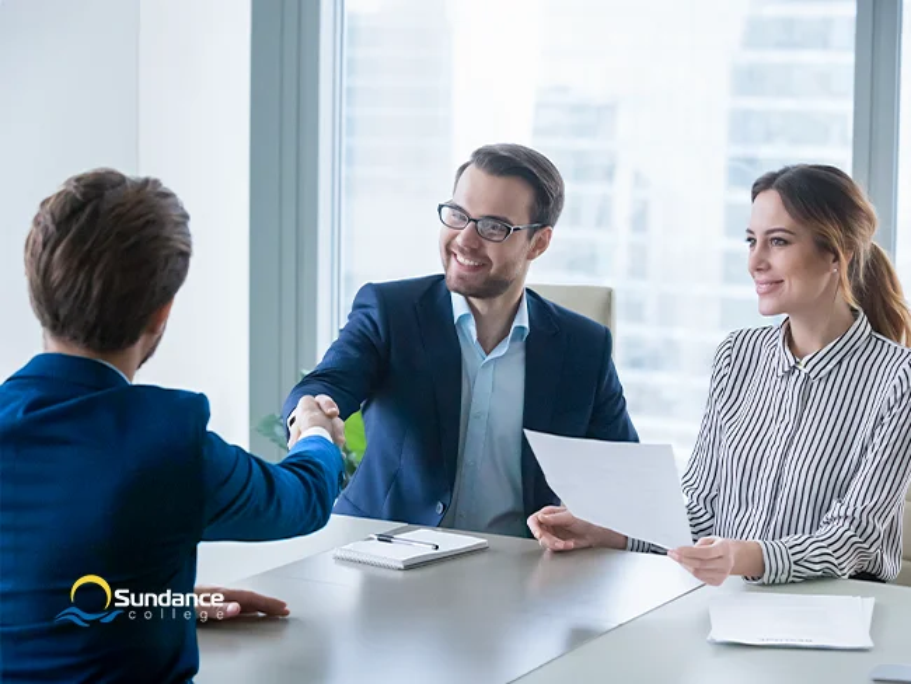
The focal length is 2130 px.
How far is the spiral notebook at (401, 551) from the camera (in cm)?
297.1
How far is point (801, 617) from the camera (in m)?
2.741
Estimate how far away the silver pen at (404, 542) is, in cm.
301.4
